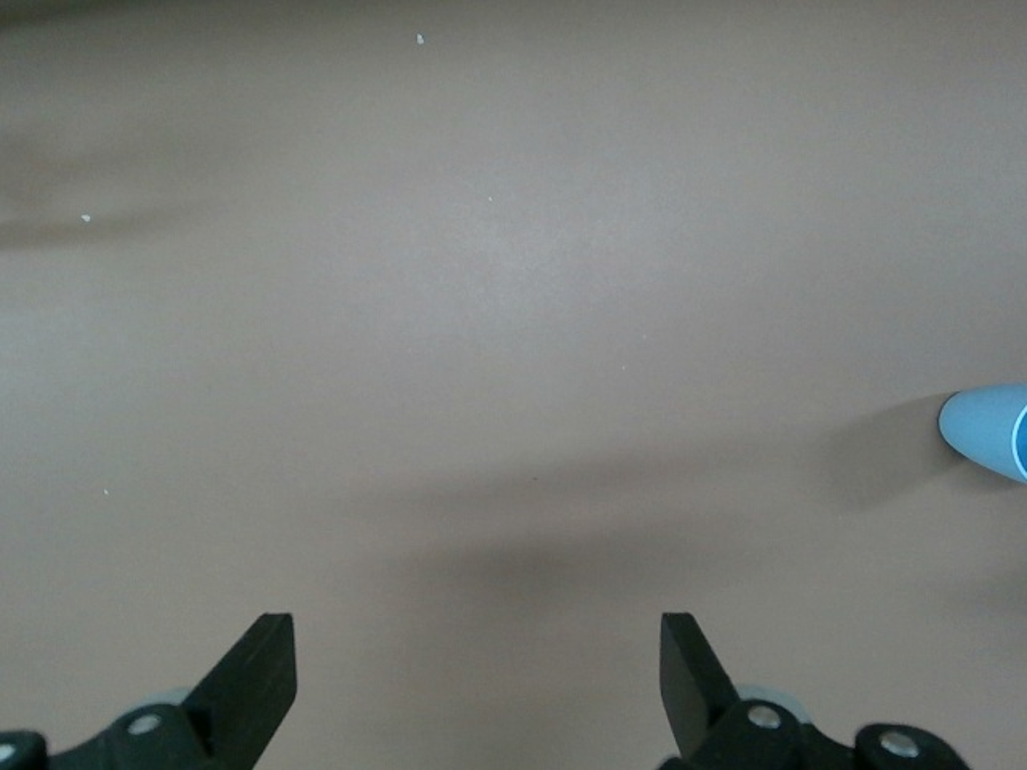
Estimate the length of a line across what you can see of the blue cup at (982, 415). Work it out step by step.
True span ≈ 6.2 cm
Opposite edges: (982, 387), (982, 464)
Apparent span = 464 − 387 = 77 px
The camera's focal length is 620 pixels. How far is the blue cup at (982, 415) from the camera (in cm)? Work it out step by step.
Depth = focal length × true span ÷ apparent span = 620 × 6.2 ÷ 77 = 49.9 cm
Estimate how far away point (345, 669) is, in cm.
57.9
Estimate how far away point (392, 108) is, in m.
0.52
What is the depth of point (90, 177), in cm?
53.8
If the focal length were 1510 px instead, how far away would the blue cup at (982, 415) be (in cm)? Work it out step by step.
Depth = focal length × true span ÷ apparent span = 1510 × 6.2 ÷ 77 = 121.6 cm
